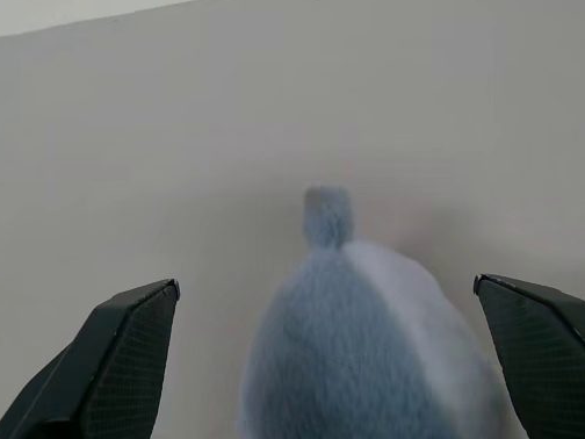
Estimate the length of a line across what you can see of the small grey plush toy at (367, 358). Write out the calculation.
Physical size ≈ 5.2 cm
Edge pixels: (250, 358), (484, 358)
Size in the image = 484 - 250 = 234 px
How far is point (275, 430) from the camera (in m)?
0.09
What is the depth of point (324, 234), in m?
0.12
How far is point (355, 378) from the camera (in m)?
0.09
